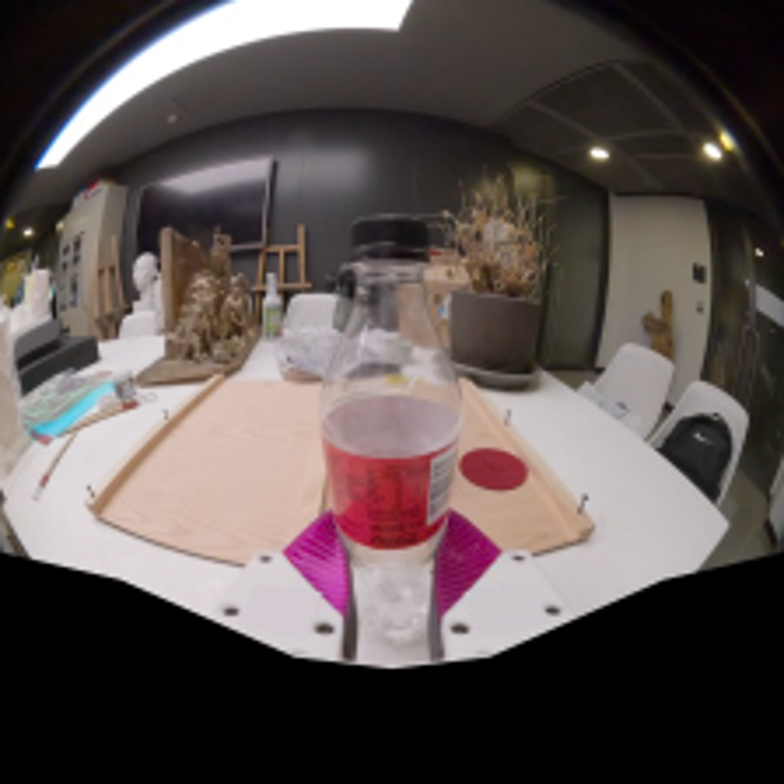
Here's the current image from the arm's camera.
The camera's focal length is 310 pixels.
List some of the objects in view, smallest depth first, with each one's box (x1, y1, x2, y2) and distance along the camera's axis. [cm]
1. wooden tray: [91, 378, 595, 564]; 32.8 cm
2. red round coaster: [458, 448, 528, 490]; 37.2 cm
3. brown sculpture: [140, 228, 259, 385]; 64.9 cm
4. spray bottle: [262, 273, 284, 340]; 90.8 cm
5. white chair: [595, 343, 676, 438]; 108.3 cm
6. white chair: [284, 294, 336, 329]; 184.1 cm
7. wall-mounted television: [136, 158, 273, 256]; 198.7 cm

